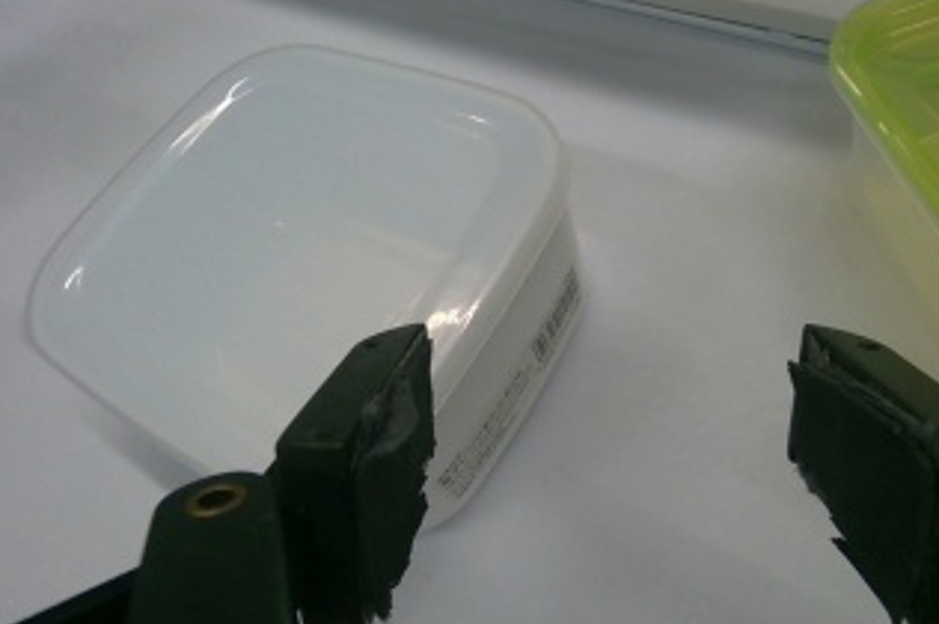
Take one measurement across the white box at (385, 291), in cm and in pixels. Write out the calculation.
Real span: about 13.7 cm
Edges: (77, 215), (568, 336)
Span in pixels = sqrt((568 - 77)^2 + (336 - 215)^2) = 506 px
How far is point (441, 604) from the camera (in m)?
0.171
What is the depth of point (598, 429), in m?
0.186
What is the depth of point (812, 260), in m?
0.198
